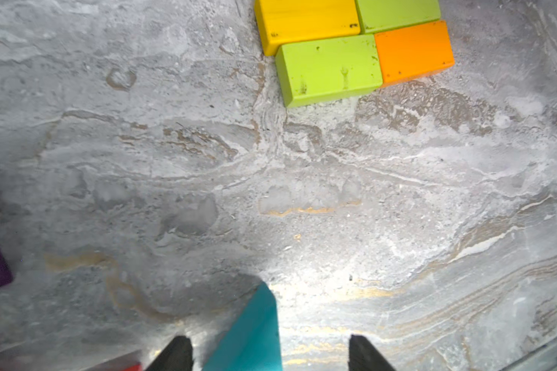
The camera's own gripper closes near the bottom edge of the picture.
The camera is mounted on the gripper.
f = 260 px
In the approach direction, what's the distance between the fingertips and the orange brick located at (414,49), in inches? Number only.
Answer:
4.9
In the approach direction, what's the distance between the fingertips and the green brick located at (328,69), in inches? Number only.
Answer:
4.1
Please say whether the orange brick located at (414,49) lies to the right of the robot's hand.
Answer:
Yep.
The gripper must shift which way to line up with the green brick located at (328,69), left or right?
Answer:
right
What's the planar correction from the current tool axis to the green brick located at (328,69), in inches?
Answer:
right by 1.3, up by 3.4
